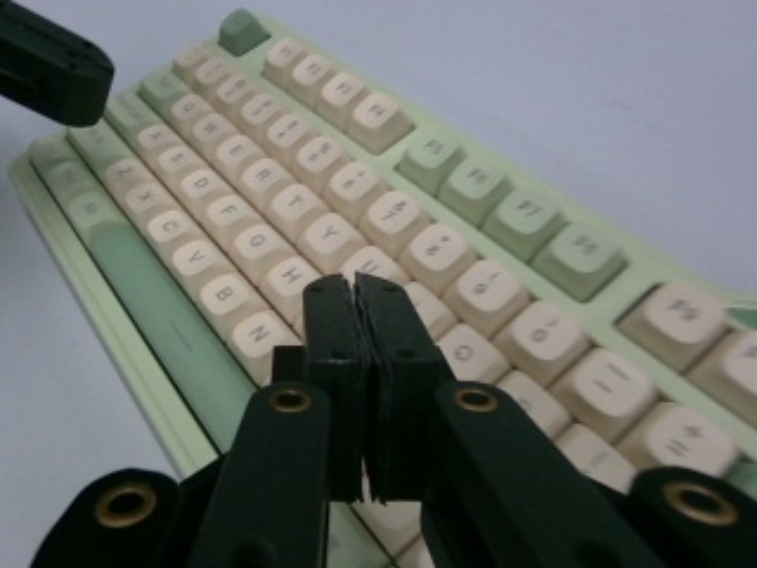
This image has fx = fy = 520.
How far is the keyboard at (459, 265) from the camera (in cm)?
17.1
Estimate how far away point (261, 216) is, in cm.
18.1
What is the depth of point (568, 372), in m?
0.127
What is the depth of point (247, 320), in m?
0.152
